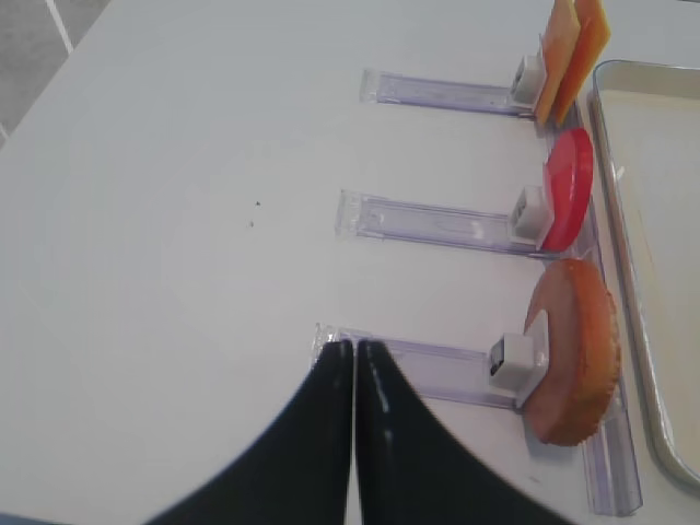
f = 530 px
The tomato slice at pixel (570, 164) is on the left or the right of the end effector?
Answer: Right
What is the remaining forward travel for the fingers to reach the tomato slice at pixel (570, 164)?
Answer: 21.1 centimeters
